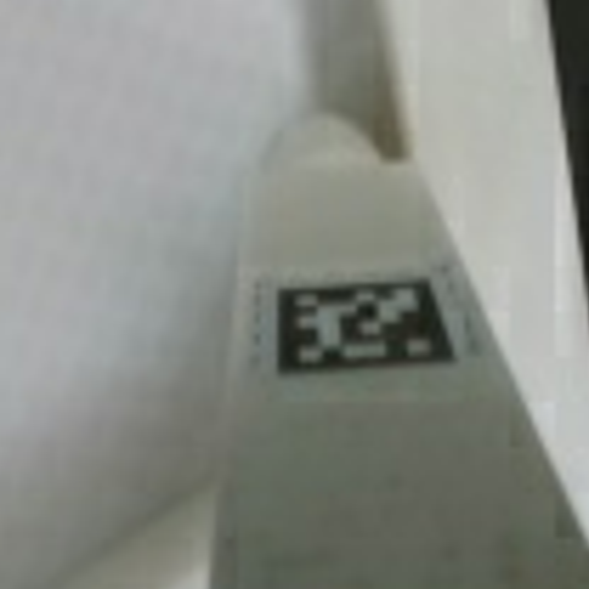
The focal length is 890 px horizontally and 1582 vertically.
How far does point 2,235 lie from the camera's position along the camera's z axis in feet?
0.623

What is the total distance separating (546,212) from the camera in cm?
17.0

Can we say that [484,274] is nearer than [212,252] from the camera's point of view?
Yes

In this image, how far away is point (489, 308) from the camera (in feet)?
0.563

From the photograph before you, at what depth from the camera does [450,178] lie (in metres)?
0.168

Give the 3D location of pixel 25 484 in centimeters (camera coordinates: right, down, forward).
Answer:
(-5.9, 2.3, 19.7)

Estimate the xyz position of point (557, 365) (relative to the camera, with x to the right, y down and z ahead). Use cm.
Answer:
(5.2, 0.8, 17.4)

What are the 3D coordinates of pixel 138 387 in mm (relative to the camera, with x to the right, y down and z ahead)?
(-34, 11, 195)

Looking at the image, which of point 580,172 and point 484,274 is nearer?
point 484,274

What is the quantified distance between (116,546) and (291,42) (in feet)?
0.241

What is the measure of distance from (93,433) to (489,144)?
3.61 inches

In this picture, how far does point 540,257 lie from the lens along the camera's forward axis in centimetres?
17.1

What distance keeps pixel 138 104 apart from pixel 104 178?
0.011 metres

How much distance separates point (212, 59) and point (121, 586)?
65 mm

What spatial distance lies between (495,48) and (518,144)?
11 millimetres

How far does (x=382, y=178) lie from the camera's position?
6.88 inches

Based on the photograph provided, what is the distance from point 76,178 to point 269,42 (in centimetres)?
4.3

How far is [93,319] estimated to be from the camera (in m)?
0.193

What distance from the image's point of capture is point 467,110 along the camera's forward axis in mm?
166

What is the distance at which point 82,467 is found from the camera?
19.7cm
